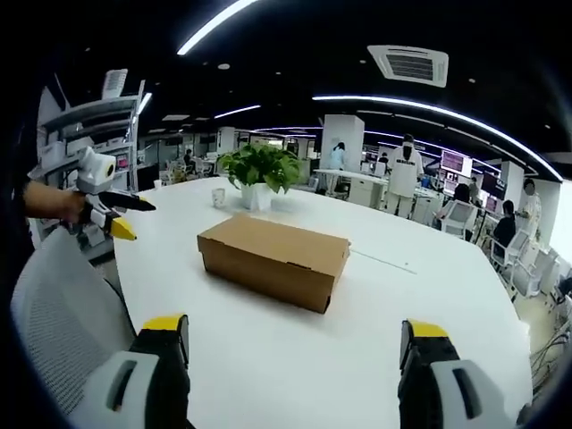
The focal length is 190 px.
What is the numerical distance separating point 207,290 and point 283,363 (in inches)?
8.40

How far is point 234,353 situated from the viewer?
226 mm

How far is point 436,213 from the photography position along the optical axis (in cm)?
213.5

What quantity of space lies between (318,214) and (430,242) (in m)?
0.53

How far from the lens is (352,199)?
10.815 ft

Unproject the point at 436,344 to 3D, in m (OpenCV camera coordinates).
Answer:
(0.069, 0.055, 0.059)

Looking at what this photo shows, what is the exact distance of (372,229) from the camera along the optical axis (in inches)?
29.32

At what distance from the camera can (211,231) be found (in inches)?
15.48

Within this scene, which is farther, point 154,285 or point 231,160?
point 231,160

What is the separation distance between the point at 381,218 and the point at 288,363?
867mm

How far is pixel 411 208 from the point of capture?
2.62m

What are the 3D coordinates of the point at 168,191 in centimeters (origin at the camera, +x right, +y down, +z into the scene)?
(-92.7, -29.3, 114.9)

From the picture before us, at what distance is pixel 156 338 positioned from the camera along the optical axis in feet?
0.21

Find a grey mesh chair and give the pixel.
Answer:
(54, 313)

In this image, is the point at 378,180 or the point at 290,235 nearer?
the point at 290,235

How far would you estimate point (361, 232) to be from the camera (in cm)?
69.6

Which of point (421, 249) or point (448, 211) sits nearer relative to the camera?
point (421, 249)

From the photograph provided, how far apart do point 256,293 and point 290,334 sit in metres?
0.12
